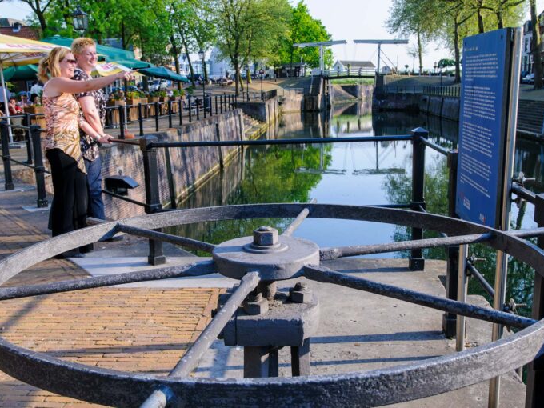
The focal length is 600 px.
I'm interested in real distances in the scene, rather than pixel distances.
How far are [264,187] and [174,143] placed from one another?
1513 centimetres

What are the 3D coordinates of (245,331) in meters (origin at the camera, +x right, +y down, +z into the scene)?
(-0.07, 0.31, 1.47)

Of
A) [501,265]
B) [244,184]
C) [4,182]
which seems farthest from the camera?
[244,184]

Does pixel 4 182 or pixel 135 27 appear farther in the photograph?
pixel 135 27

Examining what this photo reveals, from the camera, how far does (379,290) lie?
4.54 feet

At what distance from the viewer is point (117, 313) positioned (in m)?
3.73

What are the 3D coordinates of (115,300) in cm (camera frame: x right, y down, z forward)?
(-104, 64, 396)

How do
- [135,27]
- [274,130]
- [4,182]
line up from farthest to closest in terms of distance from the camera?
[274,130] > [135,27] > [4,182]

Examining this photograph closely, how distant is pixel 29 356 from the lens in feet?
3.52

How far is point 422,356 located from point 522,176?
1081mm

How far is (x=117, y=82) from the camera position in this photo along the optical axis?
33.8m

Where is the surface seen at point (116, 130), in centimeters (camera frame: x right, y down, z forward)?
(-432, -205, 1649)

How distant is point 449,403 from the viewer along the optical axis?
2714 mm

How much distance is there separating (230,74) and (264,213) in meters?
74.0

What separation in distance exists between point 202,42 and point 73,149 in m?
41.7

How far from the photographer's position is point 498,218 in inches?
106

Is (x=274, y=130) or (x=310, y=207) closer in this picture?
(x=310, y=207)

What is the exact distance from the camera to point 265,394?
3.04 feet

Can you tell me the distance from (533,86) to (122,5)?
27.0 m

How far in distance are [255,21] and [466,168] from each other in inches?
1711

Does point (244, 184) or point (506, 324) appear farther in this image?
point (244, 184)

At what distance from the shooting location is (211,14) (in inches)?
1734

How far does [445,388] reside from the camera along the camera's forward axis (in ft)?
3.26
